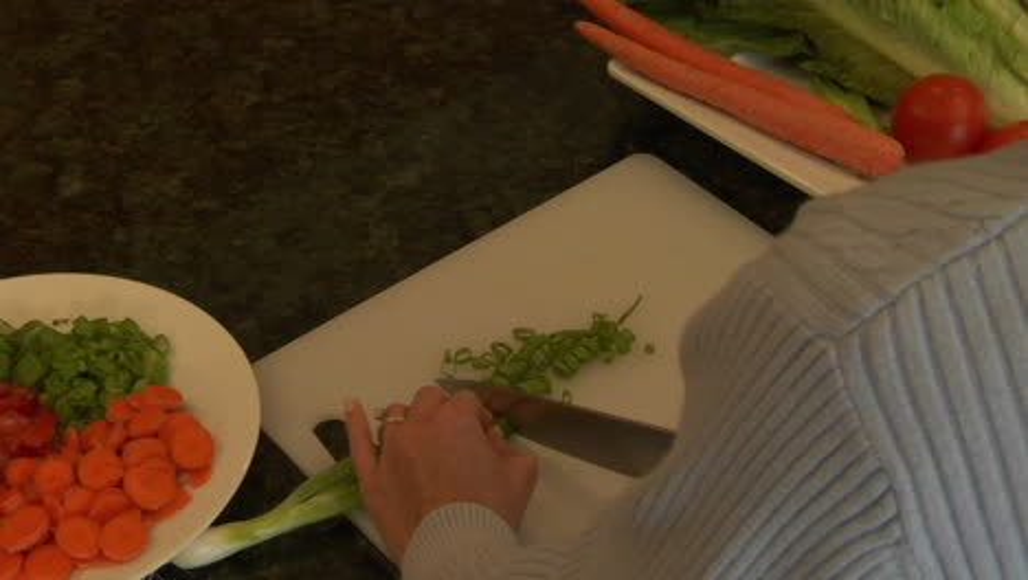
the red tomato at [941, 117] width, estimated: 0.07 m
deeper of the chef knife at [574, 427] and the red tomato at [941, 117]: The red tomato
